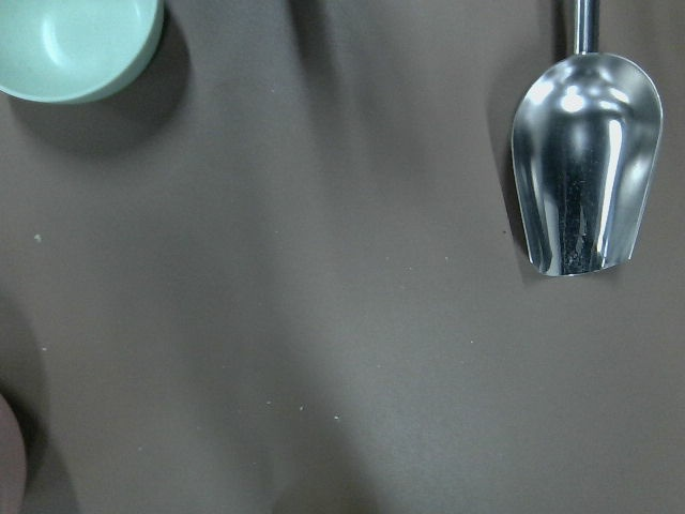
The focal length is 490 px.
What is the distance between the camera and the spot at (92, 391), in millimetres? 364 mm.
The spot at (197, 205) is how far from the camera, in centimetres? 35.9 cm.
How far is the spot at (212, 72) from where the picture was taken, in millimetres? 356 mm.
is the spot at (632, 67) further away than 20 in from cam No.
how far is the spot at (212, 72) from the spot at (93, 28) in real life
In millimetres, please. 86 mm.
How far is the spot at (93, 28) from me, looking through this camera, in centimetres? 34.6 cm.
